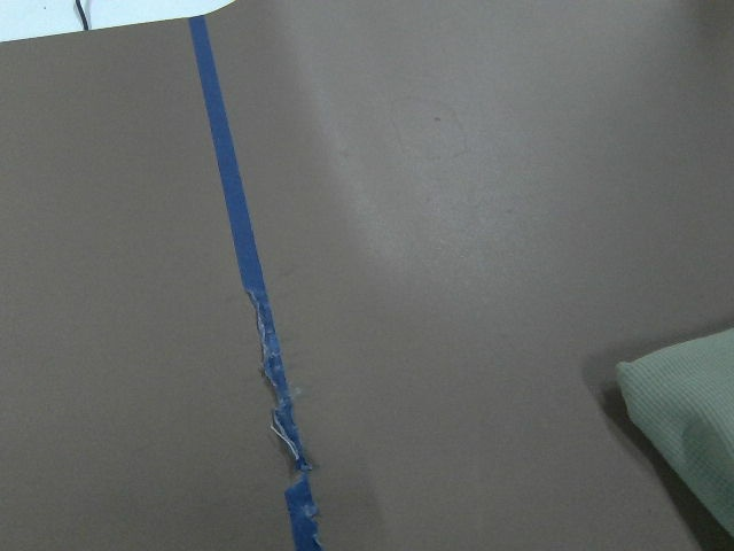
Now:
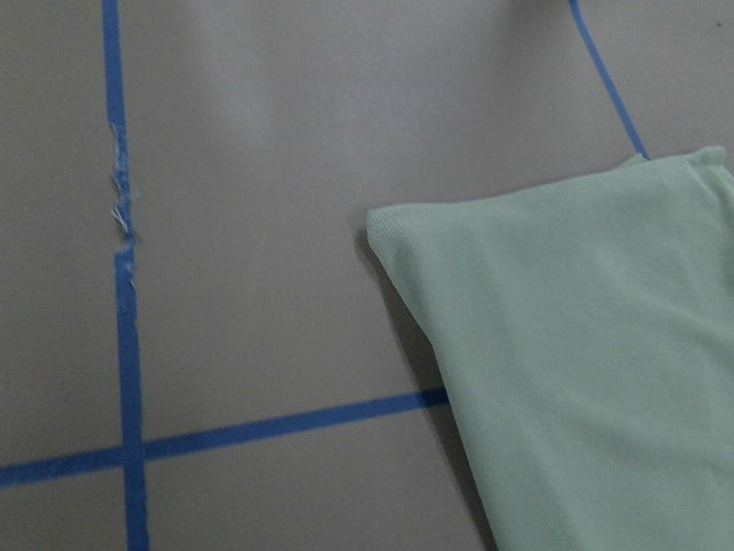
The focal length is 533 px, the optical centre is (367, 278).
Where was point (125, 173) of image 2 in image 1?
[278, 361]
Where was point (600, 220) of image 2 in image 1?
out of view
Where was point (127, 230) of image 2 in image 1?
[295, 449]
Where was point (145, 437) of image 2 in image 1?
out of view
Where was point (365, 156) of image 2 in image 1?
[580, 273]
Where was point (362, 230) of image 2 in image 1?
[611, 392]
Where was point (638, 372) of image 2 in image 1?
out of view
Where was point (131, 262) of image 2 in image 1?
[309, 503]
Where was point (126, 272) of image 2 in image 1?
[306, 522]
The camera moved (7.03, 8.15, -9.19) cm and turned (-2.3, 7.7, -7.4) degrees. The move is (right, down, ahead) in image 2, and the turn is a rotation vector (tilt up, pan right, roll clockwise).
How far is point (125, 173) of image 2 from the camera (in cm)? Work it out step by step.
Same point in image 1: (278, 361)
Lens distortion: small
Corrected for the turn = (278, 361) rotated by (2.3, -7.7, 7.4) degrees = (194, 324)
Shift in y = 324 − 173 = 151 px
Pixels from centre = 324 − 278 = 46 px
Depth = (focal length × move down − pixels from centre × move ahead) / shift = (533 × 8.15 − 46 × (-9.19)) / 151 = (4343.95 − (-422.74)) / 151 = 4766.69 / 151 = 31.6 cm
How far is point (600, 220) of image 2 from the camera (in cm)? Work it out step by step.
Same point in image 1: out of view, so can't triangulate
Depth ≈ 39.5 cm
